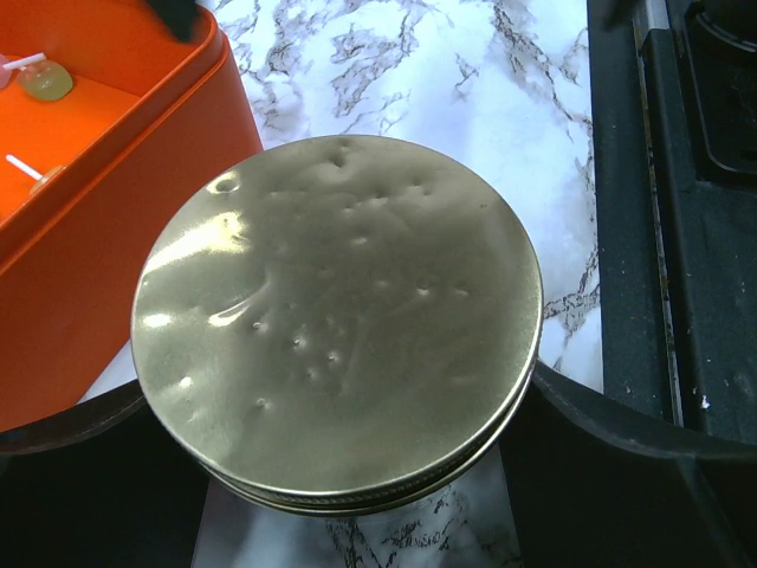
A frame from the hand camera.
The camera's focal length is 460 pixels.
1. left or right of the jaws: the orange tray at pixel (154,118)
left
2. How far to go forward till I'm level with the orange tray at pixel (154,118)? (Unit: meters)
0.046
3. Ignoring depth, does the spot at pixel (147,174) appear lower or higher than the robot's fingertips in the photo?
higher
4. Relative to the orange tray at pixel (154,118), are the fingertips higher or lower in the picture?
lower
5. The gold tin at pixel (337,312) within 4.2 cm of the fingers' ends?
no
